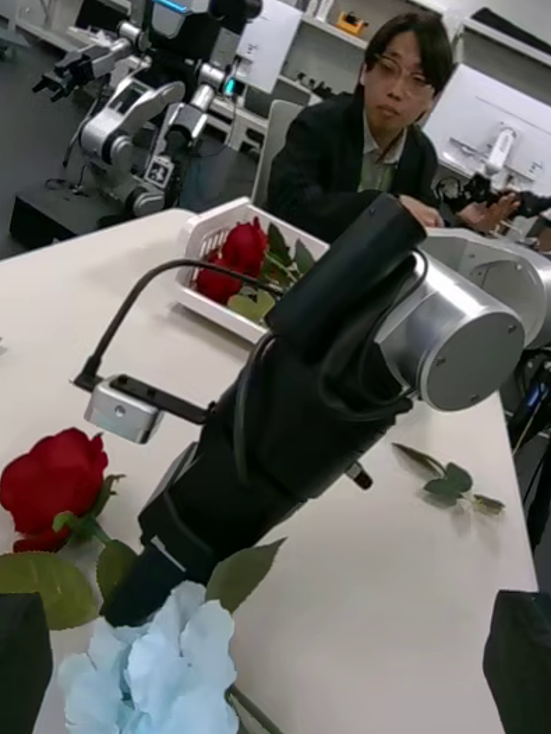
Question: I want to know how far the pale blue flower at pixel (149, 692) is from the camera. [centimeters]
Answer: 23.6 centimeters

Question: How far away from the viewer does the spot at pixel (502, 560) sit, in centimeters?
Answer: 60.9 centimeters

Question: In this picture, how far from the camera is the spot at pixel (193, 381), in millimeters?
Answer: 639 millimeters

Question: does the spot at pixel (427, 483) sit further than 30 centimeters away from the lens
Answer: yep

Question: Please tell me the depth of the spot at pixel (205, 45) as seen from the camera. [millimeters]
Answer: 2000 millimeters

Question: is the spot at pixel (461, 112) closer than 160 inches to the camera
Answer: yep

